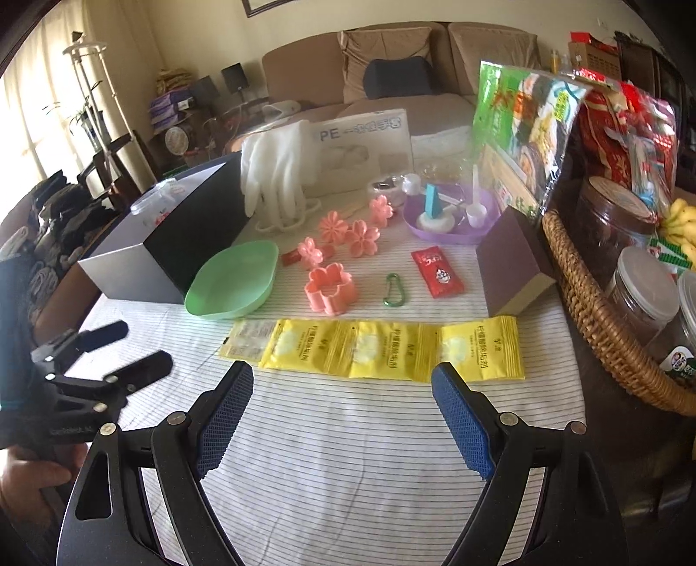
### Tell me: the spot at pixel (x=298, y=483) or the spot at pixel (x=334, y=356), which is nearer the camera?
Pretty sure it's the spot at pixel (x=298, y=483).

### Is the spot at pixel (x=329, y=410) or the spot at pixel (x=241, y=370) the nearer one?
The spot at pixel (x=241, y=370) is in front.

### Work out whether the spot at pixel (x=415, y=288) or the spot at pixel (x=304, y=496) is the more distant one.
the spot at pixel (x=415, y=288)

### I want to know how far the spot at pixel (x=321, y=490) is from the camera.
About 159 millimetres from the camera.

